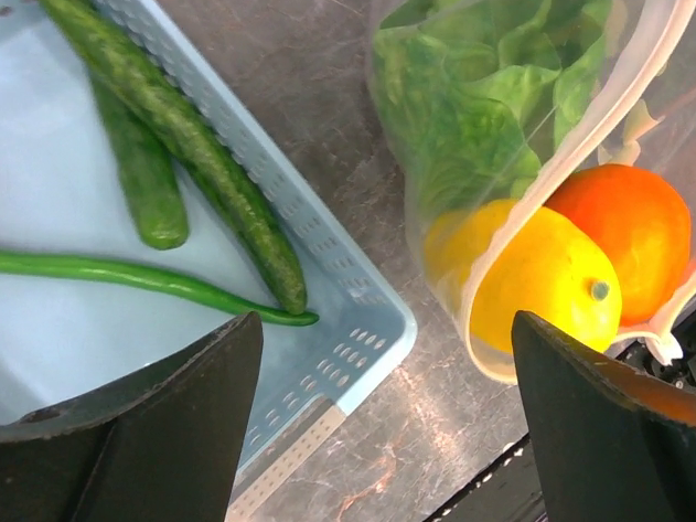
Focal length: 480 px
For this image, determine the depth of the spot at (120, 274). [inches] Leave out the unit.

11.5

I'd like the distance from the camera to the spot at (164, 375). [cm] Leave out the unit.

9.7

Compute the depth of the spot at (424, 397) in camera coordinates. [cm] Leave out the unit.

35.4

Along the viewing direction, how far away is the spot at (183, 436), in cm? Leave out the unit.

9.6

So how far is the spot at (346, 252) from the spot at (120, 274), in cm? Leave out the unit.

13.6

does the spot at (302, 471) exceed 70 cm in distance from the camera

No.

